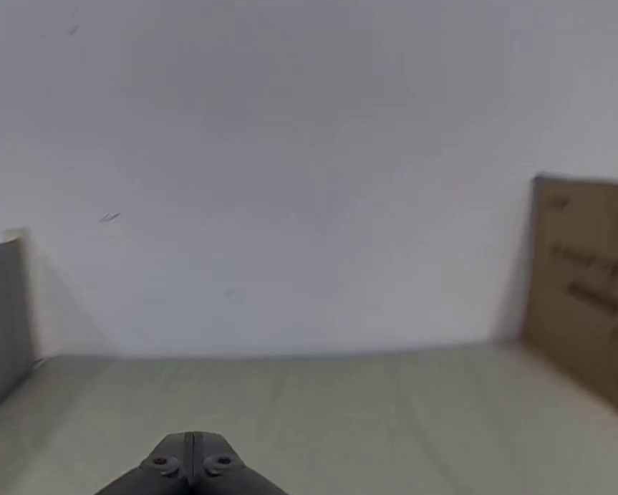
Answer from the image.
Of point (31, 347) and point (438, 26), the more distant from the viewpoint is point (438, 26).
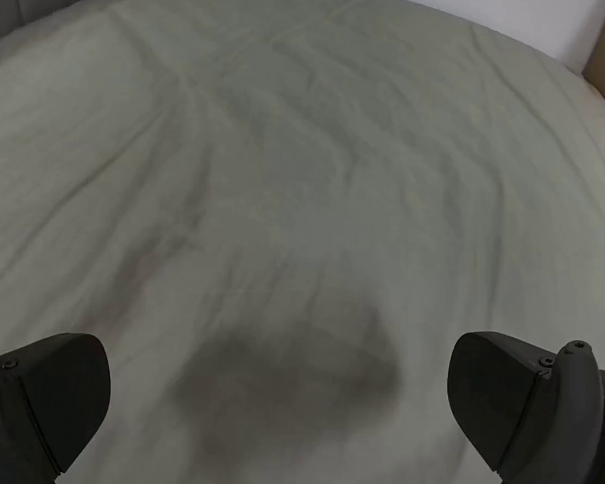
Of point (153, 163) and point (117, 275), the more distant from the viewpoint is point (153, 163).
